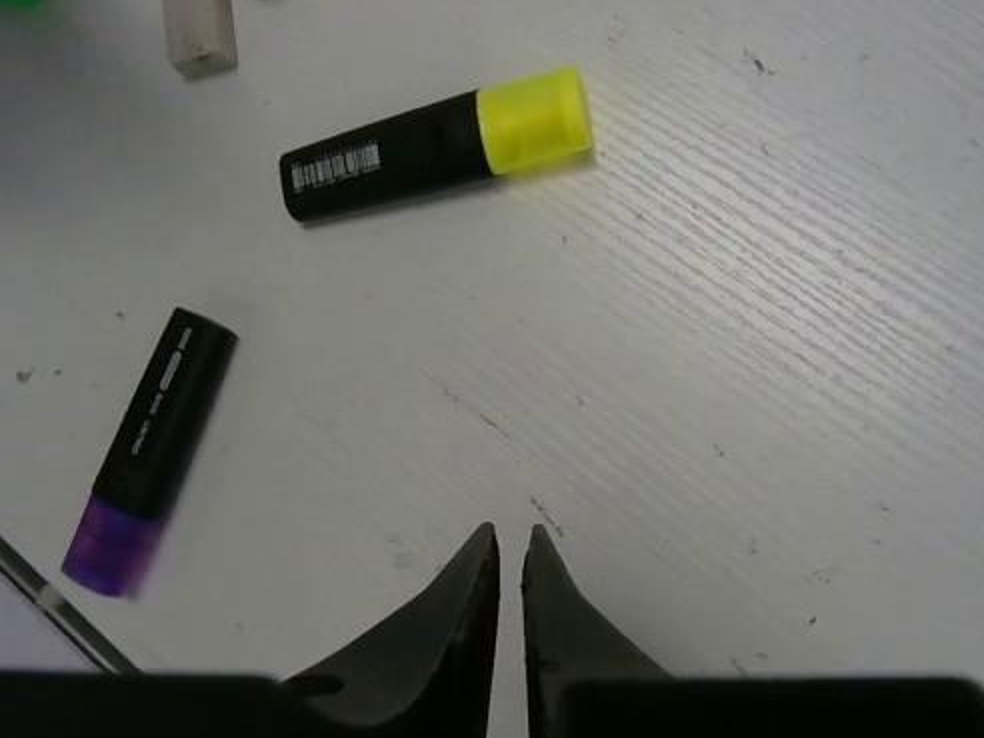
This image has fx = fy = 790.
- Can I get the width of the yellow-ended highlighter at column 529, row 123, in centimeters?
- 2.5 cm
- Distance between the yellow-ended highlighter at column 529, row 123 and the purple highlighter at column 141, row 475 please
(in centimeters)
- 17.7 cm
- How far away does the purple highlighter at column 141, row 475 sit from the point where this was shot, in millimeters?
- 271 mm
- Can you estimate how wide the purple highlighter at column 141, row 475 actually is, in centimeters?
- 2.6 cm
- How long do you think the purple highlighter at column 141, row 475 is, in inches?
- 4.1 in
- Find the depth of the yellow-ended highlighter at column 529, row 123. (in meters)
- 0.236 m
